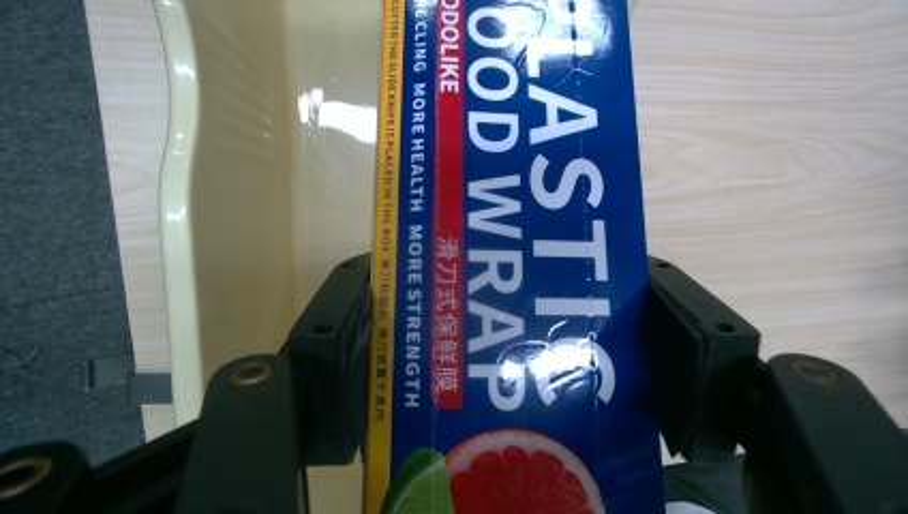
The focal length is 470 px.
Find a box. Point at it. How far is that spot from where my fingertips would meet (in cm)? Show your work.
Where the fingertips would meet: pixel (493, 288), depth ≈ 11.4 cm
Box: pixel (512, 429), depth ≈ 8.3 cm
Ahead = object depth − fingertip depth = 8.3 − 11.4 = -3.1 cm
Right of the fingertips ≈ 0.1 cm
Down from the fingertips ≈ 2.3 cm
Total distance = √(ahead² + right² + down²) = √((-3.1)² + 0.1² + 2.3²) = 3.9 cm
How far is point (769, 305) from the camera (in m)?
0.380
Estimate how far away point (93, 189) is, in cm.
85.9
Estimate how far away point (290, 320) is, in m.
0.292
